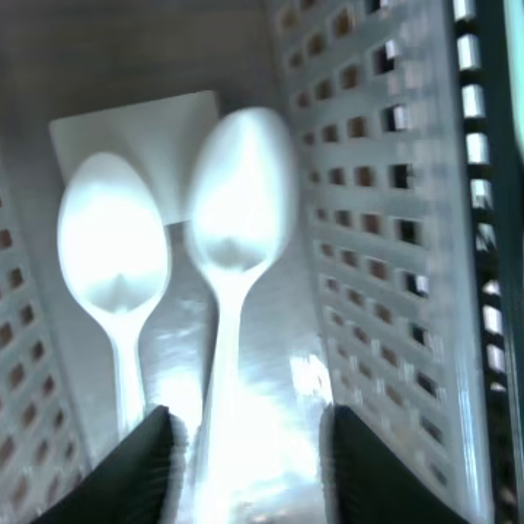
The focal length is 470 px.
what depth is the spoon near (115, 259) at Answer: ~177 millimeters
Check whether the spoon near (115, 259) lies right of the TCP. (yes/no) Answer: no
